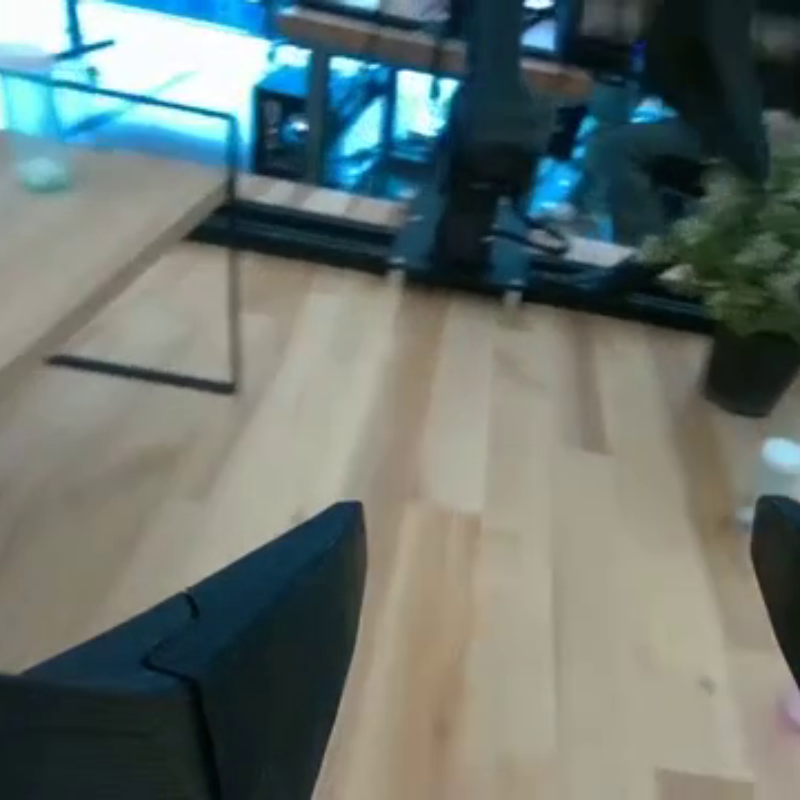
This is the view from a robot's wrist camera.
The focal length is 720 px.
Query: A hand sweeping in sideways from the left side of the frame would come level with which one first, the white cap at pixel (785,454) or the bottle at pixel (25,65)?
Result: The bottle.
Query: Calling sorted(objects, key=lambda o: o.y) on pixel coordinates with y pointing down, which is first, the white cap at pixel (785,454) or the bottle at pixel (25,65)?
Result: The bottle.
Query: To set a block down between the bottle at pixel (25,65) and the white cap at pixel (785,454) in the image, which side of the bottle at pixel (25,65) should it go on, left or right?
Result: Right.
